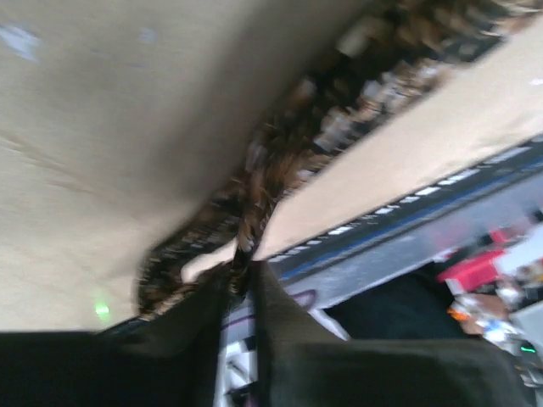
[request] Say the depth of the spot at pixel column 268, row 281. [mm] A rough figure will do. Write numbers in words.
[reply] one hundred nineteen millimetres
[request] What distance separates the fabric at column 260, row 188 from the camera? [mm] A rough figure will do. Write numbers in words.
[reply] one hundred twenty-one millimetres
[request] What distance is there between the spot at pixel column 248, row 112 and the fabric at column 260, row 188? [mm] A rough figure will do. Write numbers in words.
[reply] twenty-six millimetres
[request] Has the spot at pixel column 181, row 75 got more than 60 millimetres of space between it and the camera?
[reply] yes
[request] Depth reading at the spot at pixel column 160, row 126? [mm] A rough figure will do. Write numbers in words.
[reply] ninety-eight millimetres
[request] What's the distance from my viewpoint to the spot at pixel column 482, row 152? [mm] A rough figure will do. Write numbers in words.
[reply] two hundred forty-eight millimetres
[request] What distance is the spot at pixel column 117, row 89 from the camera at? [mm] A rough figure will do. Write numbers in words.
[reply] eighty-two millimetres
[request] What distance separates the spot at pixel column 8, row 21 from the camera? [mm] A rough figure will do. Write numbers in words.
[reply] sixty millimetres
